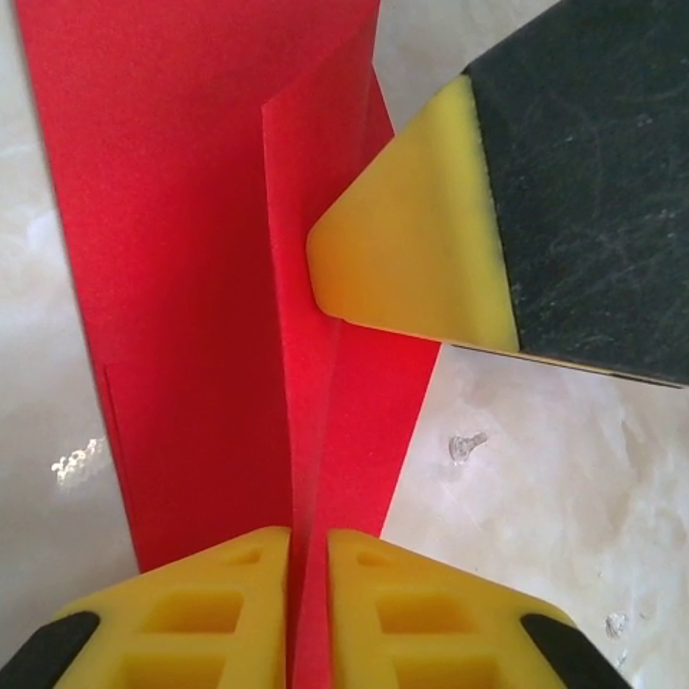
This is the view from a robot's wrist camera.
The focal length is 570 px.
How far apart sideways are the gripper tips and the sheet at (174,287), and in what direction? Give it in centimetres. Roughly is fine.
left 3
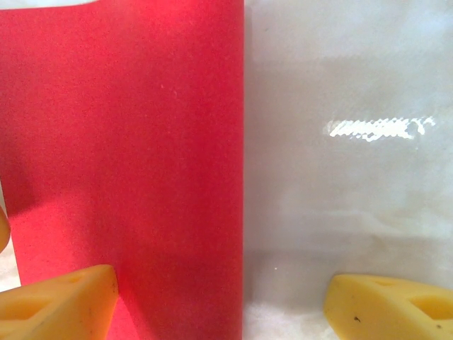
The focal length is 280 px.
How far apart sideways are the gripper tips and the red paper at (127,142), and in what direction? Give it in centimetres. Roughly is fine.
left 3
